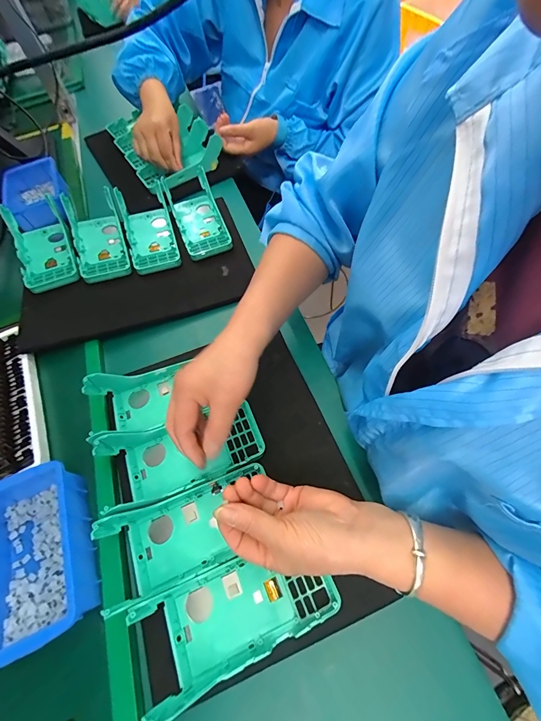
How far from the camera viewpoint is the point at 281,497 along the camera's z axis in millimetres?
296

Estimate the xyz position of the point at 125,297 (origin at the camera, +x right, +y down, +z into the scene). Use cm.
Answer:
(-22.2, -9.6, 48.8)

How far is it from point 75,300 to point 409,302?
46.2 cm

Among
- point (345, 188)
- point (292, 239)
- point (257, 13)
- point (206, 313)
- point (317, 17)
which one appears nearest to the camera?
point (345, 188)

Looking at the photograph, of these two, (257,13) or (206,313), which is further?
(257,13)

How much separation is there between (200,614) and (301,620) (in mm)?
94

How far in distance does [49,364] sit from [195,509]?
29.2 centimetres

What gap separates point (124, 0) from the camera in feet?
3.682

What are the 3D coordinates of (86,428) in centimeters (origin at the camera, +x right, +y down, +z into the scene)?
(-23.5, 8.7, 40.7)

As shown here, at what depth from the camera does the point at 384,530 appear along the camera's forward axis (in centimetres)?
25.5

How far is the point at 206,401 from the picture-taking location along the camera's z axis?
278mm

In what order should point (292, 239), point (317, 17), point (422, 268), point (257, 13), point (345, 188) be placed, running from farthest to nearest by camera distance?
point (257, 13) → point (317, 17) → point (292, 239) → point (345, 188) → point (422, 268)

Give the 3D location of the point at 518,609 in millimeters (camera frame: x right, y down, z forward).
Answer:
(167, 168, 215)

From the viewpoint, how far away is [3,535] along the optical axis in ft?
1.101

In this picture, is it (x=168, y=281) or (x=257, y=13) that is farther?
(x=257, y=13)

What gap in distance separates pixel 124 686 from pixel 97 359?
35.9 centimetres

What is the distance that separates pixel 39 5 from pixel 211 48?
3.064 feet

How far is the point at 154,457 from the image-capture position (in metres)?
0.378

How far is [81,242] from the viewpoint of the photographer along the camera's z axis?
52.5 cm

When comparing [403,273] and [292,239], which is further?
[292,239]

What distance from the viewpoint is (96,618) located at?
0.975ft

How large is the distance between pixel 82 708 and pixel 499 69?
0.522m

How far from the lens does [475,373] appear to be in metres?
0.168
